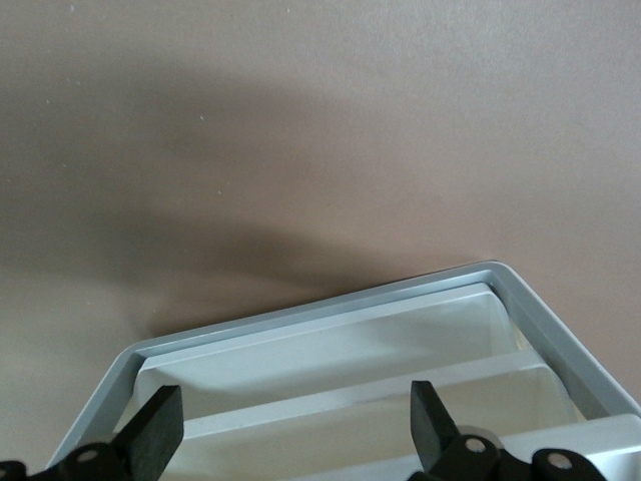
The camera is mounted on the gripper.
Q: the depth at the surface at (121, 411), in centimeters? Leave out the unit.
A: 23.9
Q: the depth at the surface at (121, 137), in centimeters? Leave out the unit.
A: 22.2
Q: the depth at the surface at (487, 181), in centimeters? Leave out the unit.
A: 23.5
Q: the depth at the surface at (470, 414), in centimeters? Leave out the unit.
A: 19.4
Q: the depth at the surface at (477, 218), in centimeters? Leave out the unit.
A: 24.6
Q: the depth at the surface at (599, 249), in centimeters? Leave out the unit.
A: 25.7
